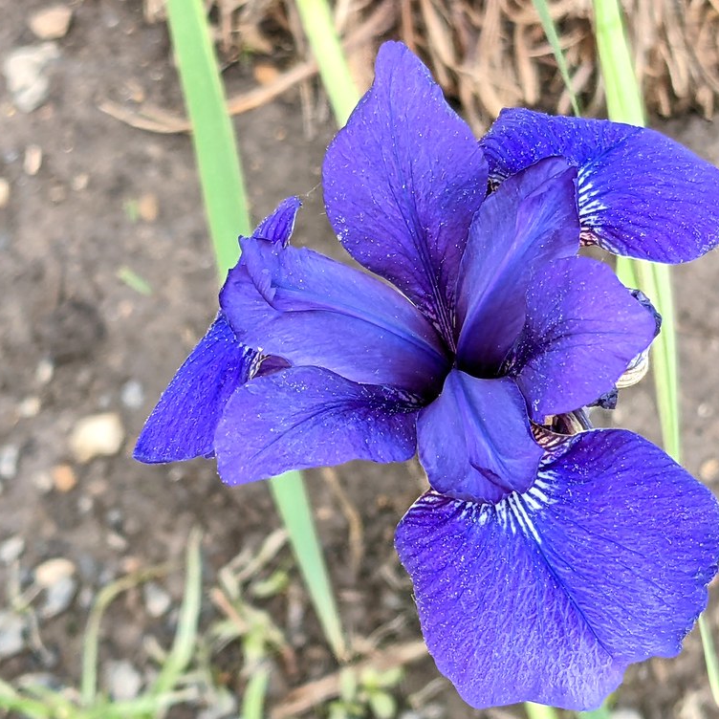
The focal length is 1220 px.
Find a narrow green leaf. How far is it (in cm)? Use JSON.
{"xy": [308, 555], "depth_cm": 24.4}
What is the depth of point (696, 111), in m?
0.332
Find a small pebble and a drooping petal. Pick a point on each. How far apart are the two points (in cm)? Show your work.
Small pebble: at (29, 75), depth ~ 32.6 cm
Drooping petal: at (563, 572), depth ~ 18.7 cm
Gap in the image plane ~ 16.4 cm
Depth gap = 32.6 - 18.7 = 13.9 cm
Total distance = sqrt(gap in the image plane**2 + depth gap**2) = sqrt(16.4**2 + 13.9**2) = 21.5 cm
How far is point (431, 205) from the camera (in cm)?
19.8
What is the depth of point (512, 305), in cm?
19.7
